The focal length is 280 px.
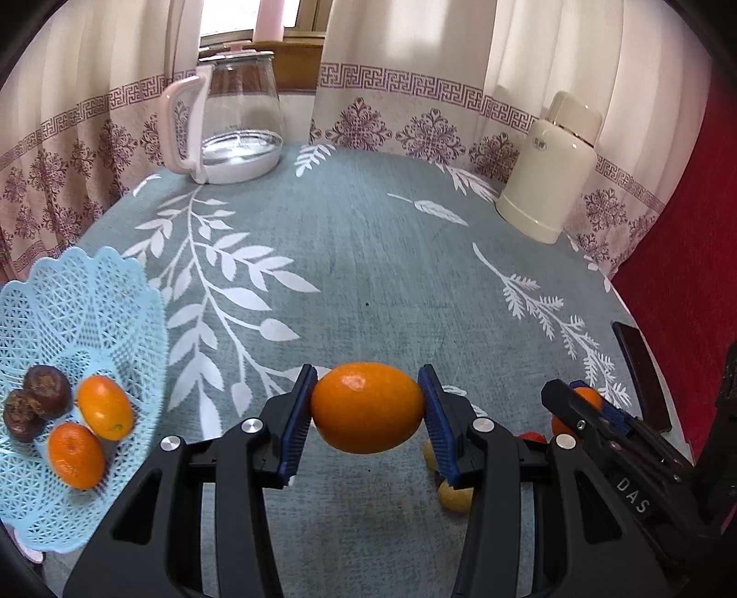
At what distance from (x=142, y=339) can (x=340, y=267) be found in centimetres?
17.3

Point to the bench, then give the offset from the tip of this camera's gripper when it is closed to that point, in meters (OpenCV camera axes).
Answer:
(369, 257), offset (0.004, -0.076, 0.135)

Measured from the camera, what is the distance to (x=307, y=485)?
0.420 ft

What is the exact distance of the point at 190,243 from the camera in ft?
0.780

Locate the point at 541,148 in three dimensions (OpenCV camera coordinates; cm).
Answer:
(25.4, -22.2, 30.9)

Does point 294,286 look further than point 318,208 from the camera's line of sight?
No

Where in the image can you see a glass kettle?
[230, 120]

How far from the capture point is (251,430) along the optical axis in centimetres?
7.4

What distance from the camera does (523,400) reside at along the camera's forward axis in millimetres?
187

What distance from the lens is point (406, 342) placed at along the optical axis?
0.209 m

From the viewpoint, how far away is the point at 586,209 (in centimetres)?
62.4

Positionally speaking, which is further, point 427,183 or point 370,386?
point 427,183

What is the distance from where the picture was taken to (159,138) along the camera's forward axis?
235 millimetres

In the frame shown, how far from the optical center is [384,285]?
0.245 m

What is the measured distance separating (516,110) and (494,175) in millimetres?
177

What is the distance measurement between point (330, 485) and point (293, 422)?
79 mm

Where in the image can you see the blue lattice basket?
[60,330]

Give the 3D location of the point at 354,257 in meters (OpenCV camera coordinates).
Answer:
(-0.011, -0.041, 0.262)

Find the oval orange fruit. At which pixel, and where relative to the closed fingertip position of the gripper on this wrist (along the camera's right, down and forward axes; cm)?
(367, 407), offset (0.1, 0.2, -3.7)

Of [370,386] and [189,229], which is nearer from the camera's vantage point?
[370,386]

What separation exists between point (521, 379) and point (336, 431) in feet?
0.570
